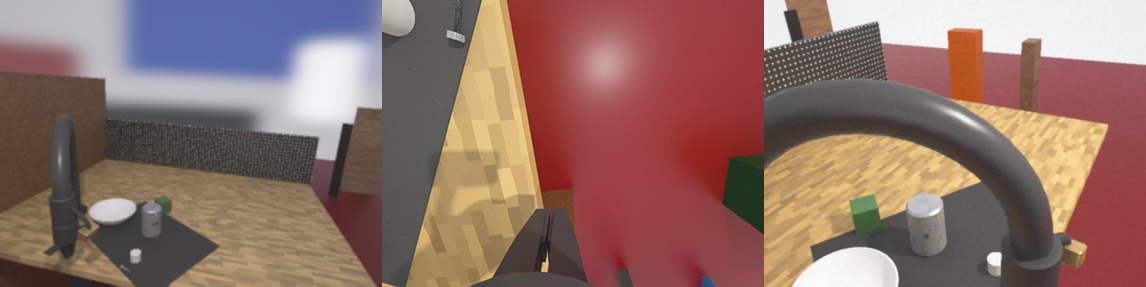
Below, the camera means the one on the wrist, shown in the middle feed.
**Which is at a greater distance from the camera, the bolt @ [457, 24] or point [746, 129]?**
Point [746, 129].

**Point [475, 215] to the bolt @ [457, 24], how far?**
About 7 in.

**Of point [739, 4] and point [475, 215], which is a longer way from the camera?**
Point [739, 4].

